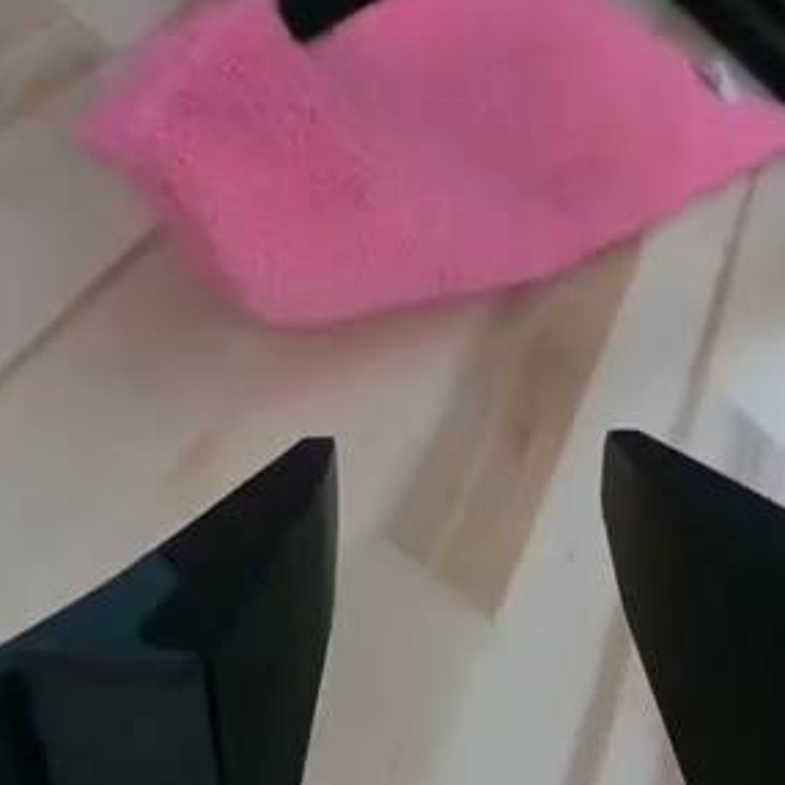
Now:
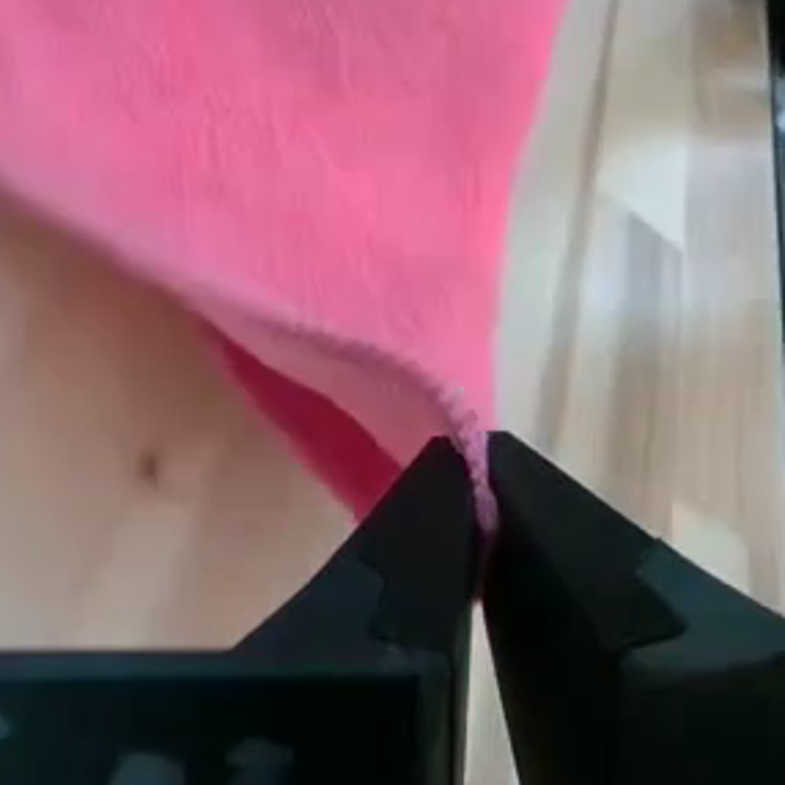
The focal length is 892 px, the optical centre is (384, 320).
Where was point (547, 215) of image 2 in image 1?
[656, 400]
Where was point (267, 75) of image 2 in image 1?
[418, 248]
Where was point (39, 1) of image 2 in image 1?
[243, 170]
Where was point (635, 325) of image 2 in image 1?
hidden
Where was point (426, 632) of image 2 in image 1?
on the gripper
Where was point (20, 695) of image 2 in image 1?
on the gripper
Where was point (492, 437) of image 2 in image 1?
on the gripper
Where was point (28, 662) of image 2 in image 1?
on the gripper
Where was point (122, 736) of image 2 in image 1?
on the gripper
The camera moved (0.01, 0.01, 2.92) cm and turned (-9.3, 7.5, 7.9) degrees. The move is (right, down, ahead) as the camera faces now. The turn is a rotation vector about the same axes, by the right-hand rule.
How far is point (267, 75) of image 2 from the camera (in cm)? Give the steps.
Same point in image 1: (418, 248)
Lens distortion: small
Without the rotation = (418, 248) rotated by (9.3, -7.5, -7.9) degrees = (280, 103)
Shift in y = 103 - 75 = 28 px
Pixels from centre = 103 - 320 = -217 px
Depth = (focal length * move down - pixels from centre * move ahead) / shift = (892 * 0.01 - (-217) * 2.92) / 28 = (8.92 - (-633.64)) / 28 = 642.56 / 28 = 22.9 cm
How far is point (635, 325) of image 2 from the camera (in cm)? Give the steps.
Same point in image 1: hidden, so can't triangulate
Depth ≈ 28.8 cm
